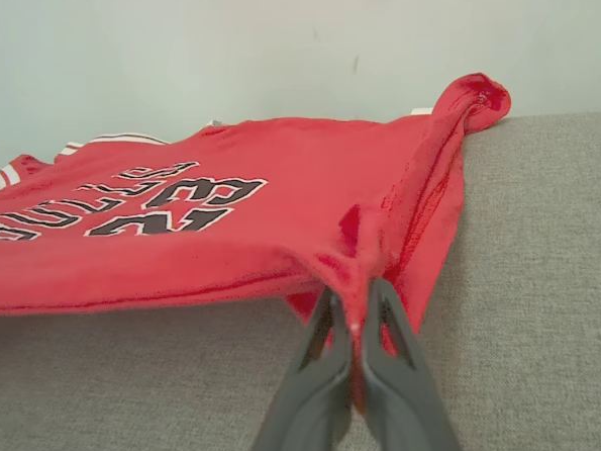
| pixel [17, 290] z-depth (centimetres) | 18.3 |
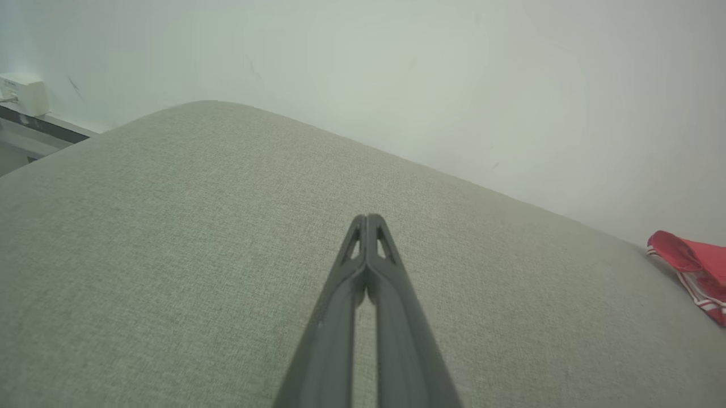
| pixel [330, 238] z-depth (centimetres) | 25.5 |
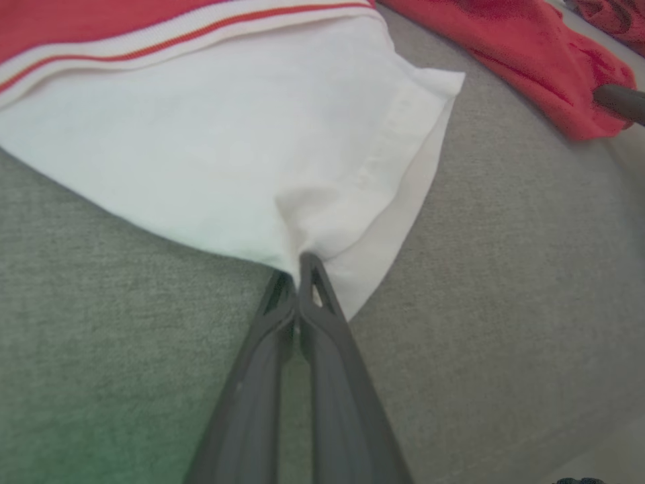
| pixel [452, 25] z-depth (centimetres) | 18.1 |
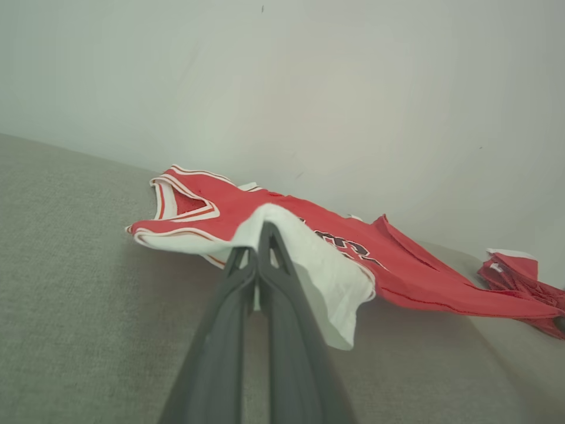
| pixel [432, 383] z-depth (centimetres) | 27.3 |
